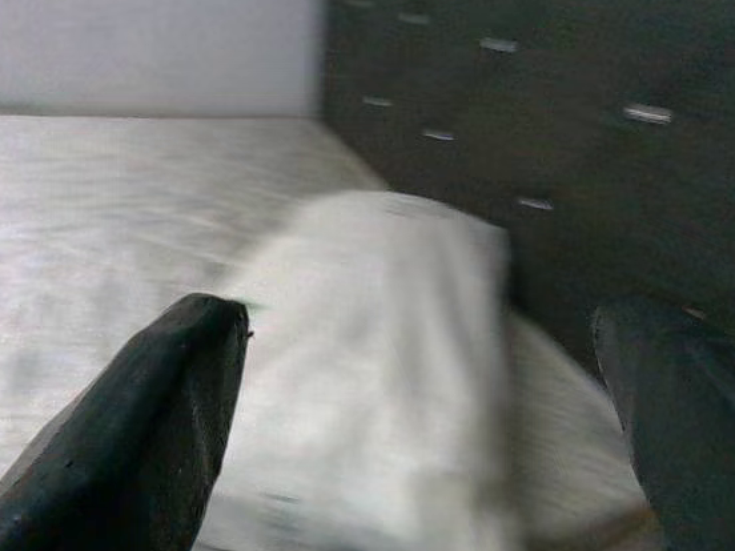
distant one of the spot at column 112, row 246, the spot at column 484, row 514 = spot at column 112, row 246
distant one of the spot at column 244, row 317, the spot at column 729, row 511 = spot at column 244, row 317
distant one of the spot at column 1, row 175, the spot at column 669, row 453 = spot at column 1, row 175
the spot at column 103, row 402 depth (from camera) (centimeters) = 6.6
3D distance between the spot at column 1, row 175 and the spot at column 244, row 317 (centimeters) = 111.6
the spot at column 729, row 511 → the spot at column 669, row 453 length (centimeters) = 1.3
